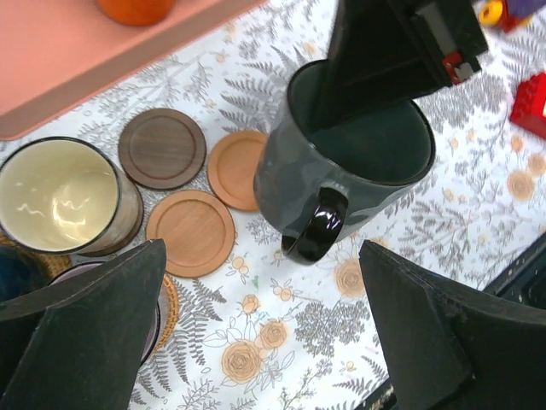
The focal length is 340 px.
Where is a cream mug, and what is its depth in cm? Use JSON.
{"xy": [69, 202], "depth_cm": 32.4}
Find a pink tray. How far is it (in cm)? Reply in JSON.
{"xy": [63, 51], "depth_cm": 33.9}
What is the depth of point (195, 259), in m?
0.339
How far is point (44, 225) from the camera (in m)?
0.293
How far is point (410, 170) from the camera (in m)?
0.189
